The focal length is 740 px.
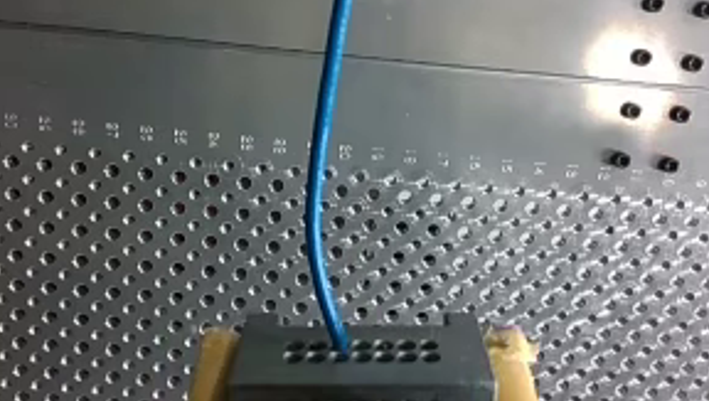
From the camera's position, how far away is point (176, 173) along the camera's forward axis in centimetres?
45.7

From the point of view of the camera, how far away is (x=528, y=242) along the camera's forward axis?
1.540 ft

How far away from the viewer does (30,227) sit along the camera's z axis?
0.46 meters

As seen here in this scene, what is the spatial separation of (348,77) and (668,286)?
0.804 ft

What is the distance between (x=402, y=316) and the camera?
1.573 feet

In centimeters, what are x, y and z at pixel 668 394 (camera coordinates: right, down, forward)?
(21.2, 13.2, 49.6)

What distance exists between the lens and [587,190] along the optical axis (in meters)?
0.46

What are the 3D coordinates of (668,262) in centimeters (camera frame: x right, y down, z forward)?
(20.0, 3.9, 47.2)

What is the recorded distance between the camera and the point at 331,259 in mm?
469

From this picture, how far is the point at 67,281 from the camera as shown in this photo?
47.0cm

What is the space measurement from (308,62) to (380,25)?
1.82 inches

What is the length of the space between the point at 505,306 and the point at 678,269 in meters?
0.11

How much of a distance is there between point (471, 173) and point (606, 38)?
0.357ft

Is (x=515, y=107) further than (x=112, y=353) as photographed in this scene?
No

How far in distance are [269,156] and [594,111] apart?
19.7 centimetres

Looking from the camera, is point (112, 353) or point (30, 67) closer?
point (30, 67)

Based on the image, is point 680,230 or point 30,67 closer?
point 30,67

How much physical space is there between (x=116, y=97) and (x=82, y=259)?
10.7 cm

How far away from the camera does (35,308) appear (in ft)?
1.56

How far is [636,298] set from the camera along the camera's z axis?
478 mm

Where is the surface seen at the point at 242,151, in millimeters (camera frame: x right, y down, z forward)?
(-68, -30, 451)
